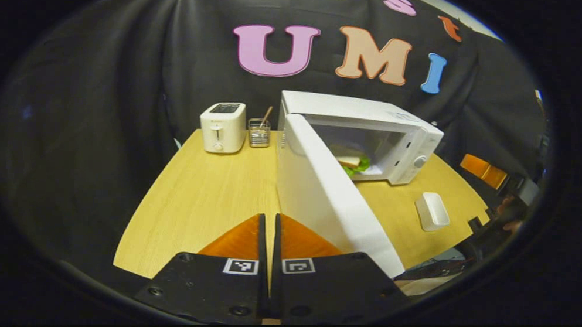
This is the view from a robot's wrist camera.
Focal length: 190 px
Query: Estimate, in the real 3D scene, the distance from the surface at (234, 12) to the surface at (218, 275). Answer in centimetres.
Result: That's roughly 81.8 centimetres.
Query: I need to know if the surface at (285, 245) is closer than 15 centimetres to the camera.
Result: Yes.
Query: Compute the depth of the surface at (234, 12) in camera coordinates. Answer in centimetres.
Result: 45.3 centimetres or so.
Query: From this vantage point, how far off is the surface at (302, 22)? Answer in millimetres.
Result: About 498 millimetres from the camera.
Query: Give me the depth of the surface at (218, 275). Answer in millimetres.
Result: I'd say 64 millimetres.
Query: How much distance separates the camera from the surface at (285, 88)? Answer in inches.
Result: The camera is 26.7 inches from the surface at (285, 88).
